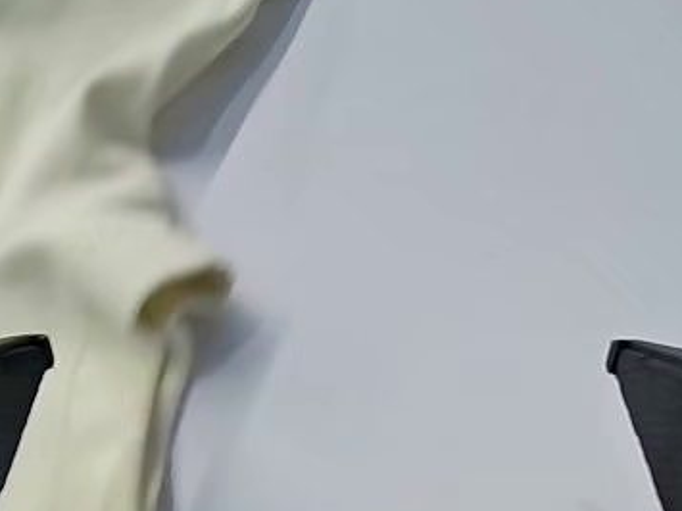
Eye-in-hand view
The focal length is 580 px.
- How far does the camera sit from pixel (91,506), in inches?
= 5.0
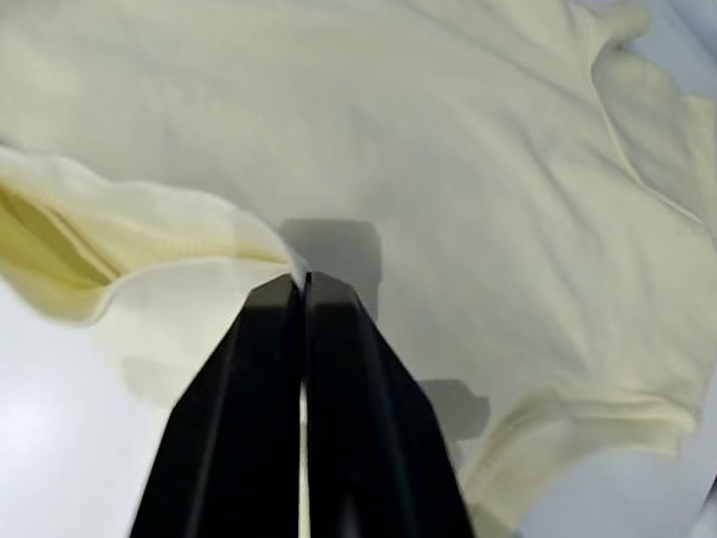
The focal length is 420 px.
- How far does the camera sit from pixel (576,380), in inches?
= 8.4
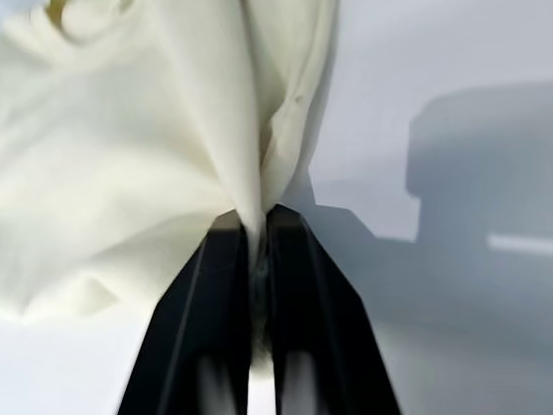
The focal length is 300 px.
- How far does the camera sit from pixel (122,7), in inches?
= 7.5
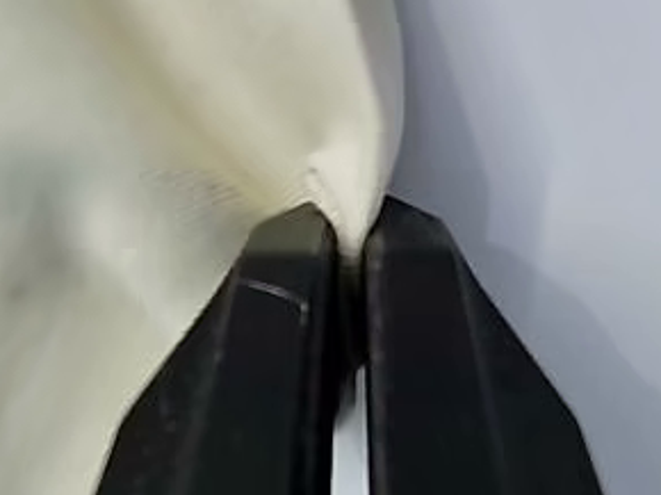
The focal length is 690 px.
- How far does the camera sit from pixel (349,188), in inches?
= 3.4
